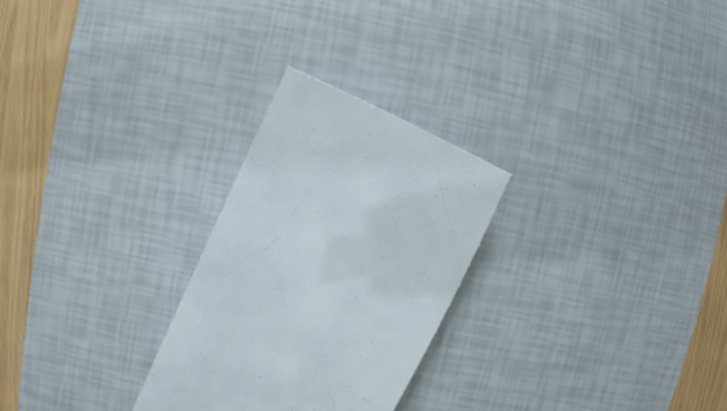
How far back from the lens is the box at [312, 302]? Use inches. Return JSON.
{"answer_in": 11.5}
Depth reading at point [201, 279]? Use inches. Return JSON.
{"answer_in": 11.3}
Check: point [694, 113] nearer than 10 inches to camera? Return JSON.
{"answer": false}
